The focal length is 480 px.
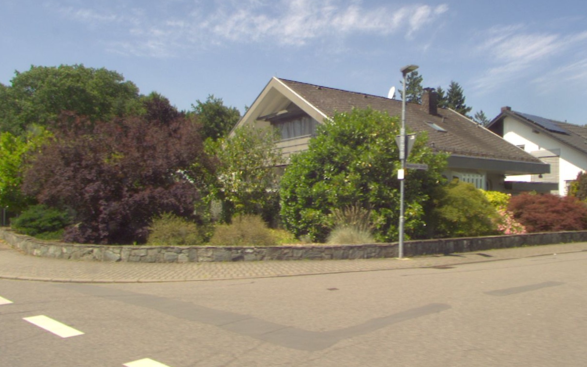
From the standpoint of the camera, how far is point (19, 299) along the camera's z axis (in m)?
8.04

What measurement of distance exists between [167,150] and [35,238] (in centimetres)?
483

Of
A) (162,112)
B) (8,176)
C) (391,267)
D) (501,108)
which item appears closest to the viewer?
(391,267)

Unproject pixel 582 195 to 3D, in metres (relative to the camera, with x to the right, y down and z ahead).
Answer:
(12.82, 0.49, 20.12)

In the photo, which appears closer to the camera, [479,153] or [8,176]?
[8,176]

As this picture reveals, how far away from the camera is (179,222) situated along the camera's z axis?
14.6 meters

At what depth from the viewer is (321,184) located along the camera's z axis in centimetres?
1627

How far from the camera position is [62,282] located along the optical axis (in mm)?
10476

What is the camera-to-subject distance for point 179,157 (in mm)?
15912

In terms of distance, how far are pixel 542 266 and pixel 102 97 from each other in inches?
3249

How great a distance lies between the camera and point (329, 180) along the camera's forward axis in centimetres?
1682

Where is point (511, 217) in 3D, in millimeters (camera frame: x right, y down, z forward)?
(8533, 1265, 17996)

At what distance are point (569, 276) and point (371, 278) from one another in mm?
4162

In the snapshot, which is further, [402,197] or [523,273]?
[402,197]

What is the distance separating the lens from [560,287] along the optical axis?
27.0 ft

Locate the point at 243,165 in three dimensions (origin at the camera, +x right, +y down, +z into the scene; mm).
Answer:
(-2138, -720, 20811)

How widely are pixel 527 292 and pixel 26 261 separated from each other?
1254 cm

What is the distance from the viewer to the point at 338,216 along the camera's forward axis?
15.4 m

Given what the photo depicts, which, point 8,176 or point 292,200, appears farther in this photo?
point 8,176

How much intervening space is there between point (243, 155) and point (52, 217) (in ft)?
25.9

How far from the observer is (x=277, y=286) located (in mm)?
8963

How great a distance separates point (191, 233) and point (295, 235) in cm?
425

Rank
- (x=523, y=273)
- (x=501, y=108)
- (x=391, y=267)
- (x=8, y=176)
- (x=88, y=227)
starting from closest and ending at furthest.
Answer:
(x=523, y=273) → (x=391, y=267) → (x=88, y=227) → (x=8, y=176) → (x=501, y=108)
